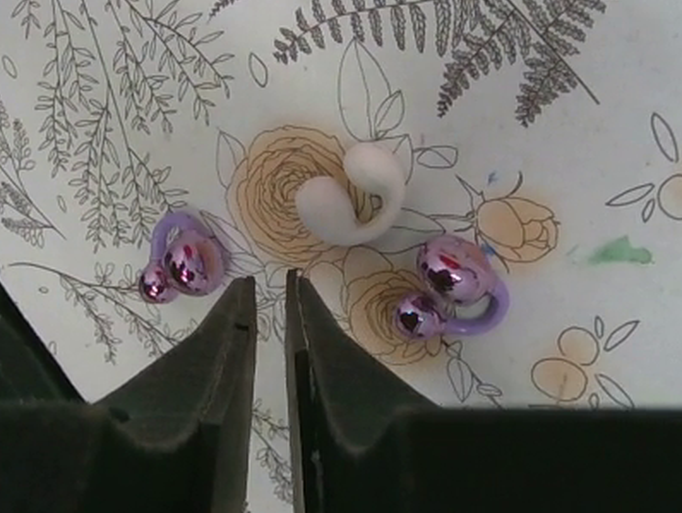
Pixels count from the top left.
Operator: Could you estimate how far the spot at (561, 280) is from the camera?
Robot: That's 16.5 centimetres.
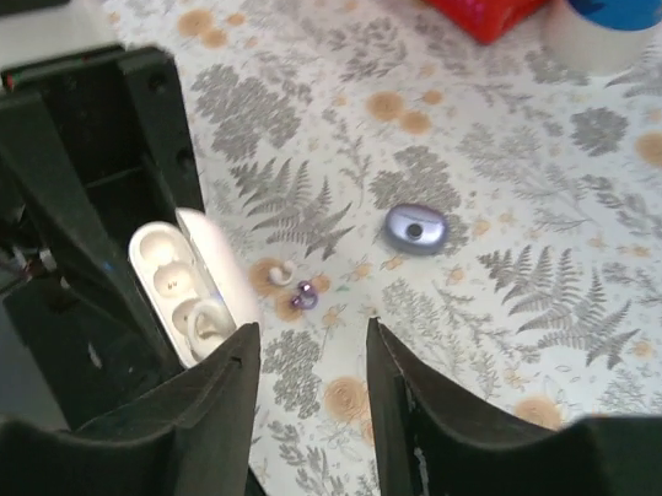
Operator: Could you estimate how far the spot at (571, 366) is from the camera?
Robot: That's 44.3 centimetres.
